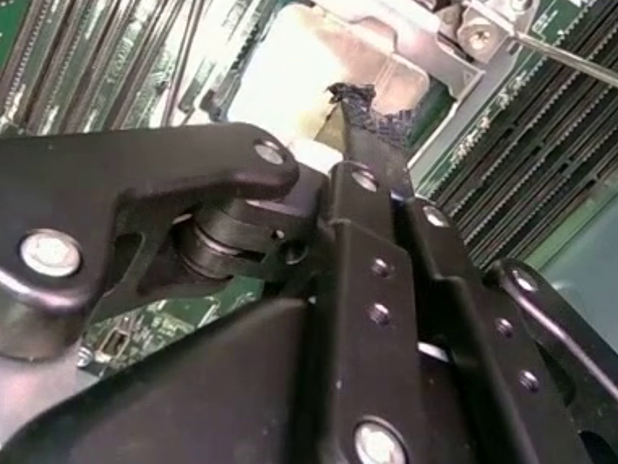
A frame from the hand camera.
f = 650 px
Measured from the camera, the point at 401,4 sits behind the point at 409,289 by 59 millimeters.
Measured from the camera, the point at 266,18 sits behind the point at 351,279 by 72 millimeters.
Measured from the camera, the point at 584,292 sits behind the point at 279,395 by 114 millimeters.
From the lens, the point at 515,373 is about 86 millimeters away.
